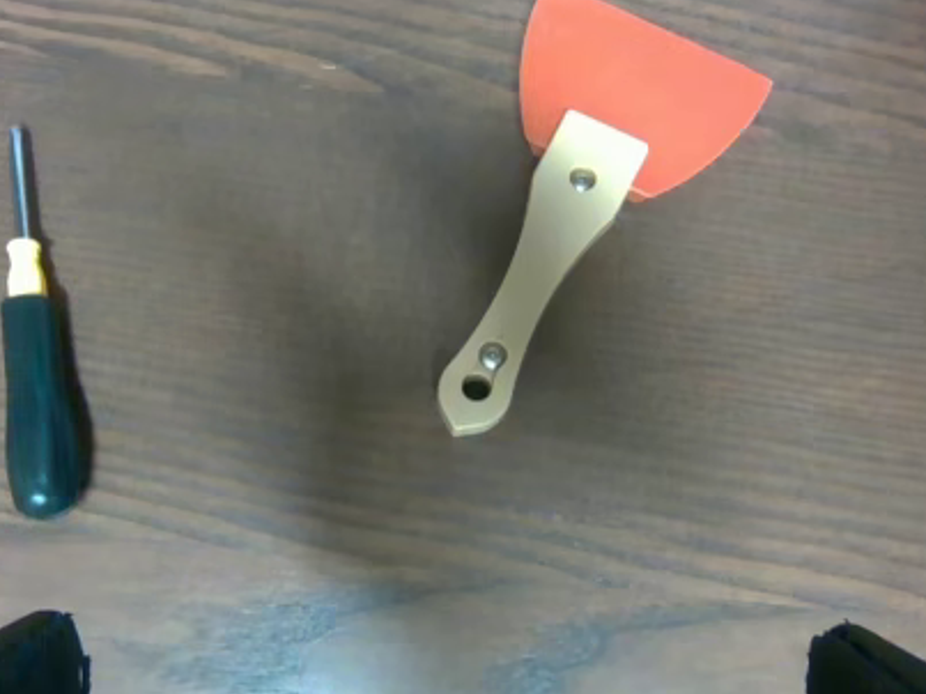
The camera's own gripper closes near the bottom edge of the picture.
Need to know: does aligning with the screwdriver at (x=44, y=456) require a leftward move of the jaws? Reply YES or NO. YES
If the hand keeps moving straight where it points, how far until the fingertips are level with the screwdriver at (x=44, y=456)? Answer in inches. 5.4 inches
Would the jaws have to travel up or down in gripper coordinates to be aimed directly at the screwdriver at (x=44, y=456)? Down
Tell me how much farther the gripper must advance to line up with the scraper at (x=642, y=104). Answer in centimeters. 23.6 centimeters
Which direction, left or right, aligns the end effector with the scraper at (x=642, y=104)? Right
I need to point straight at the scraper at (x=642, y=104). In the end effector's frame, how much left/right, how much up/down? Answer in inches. 2.9 inches right; 1.8 inches up
